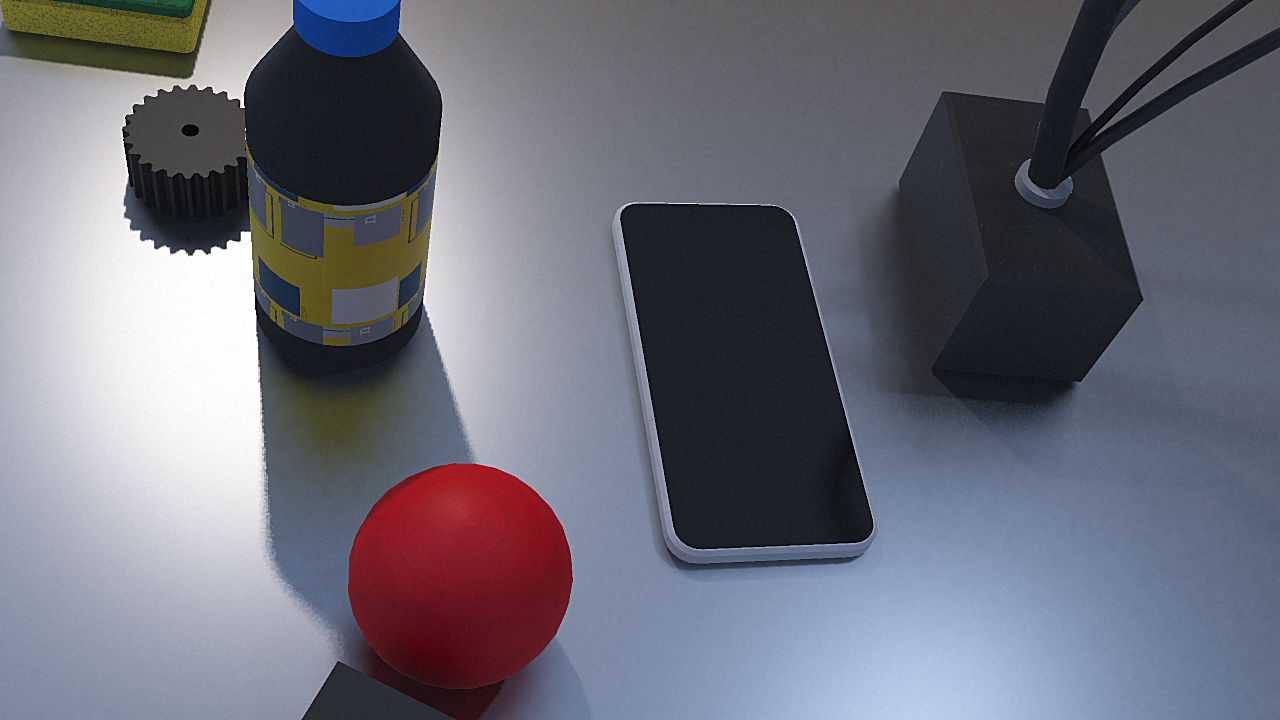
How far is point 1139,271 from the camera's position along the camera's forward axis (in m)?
0.603

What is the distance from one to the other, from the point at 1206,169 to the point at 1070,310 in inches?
6.99

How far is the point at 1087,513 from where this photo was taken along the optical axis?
52.5 centimetres

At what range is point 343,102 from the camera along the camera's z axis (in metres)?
0.411

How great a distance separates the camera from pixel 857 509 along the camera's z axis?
49.7cm

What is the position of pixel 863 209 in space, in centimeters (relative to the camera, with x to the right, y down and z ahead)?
(9.3, -6.3, 59.5)

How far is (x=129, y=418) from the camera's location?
1.558 ft

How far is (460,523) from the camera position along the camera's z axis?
400 millimetres

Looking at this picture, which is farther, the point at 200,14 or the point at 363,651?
the point at 200,14

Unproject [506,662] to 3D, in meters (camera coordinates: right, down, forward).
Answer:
(-0.038, 0.086, 0.408)

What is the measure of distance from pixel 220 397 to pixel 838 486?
0.216m

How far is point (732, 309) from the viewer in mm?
539

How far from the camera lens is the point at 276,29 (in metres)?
0.592

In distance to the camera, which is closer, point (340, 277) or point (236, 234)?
point (340, 277)

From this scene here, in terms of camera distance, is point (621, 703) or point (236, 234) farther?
point (236, 234)

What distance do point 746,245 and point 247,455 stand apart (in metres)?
0.207

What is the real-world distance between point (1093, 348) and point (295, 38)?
1.028 feet
